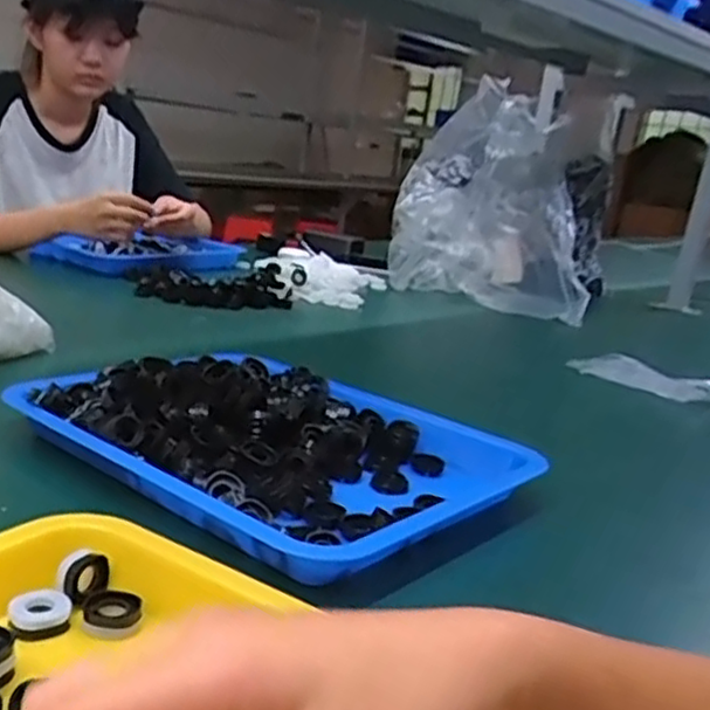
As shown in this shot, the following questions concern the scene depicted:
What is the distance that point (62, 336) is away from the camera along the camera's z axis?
3.269 ft

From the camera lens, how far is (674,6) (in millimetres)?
1352

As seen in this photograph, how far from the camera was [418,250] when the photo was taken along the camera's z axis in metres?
1.406

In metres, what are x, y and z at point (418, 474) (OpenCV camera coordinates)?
(0.045, 0.087, 0.584)

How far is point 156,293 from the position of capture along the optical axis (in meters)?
1.091

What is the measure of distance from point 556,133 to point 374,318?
2.624 feet

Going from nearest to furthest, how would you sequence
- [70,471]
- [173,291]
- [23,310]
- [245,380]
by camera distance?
1. [70,471]
2. [245,380]
3. [23,310]
4. [173,291]

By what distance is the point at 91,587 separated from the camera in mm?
359

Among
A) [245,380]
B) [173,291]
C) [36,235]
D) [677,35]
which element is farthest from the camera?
[677,35]

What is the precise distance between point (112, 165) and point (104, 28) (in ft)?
0.810

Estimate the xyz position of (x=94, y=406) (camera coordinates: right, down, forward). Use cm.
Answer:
(-17.7, 3.5, 53.1)

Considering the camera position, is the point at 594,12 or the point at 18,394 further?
the point at 594,12

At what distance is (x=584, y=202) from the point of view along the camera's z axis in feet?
5.105

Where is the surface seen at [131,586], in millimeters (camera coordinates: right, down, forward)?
(-105, 108, 359)

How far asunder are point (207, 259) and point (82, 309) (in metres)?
0.347

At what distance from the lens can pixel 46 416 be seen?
20.46 inches

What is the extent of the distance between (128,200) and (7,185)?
1.123 ft

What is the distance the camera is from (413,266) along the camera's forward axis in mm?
1413

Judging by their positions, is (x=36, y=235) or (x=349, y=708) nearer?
(x=349, y=708)

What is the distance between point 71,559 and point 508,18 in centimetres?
109.0

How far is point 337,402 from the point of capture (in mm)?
656

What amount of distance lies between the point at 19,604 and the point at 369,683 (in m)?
0.209

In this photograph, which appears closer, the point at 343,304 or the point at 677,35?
the point at 343,304
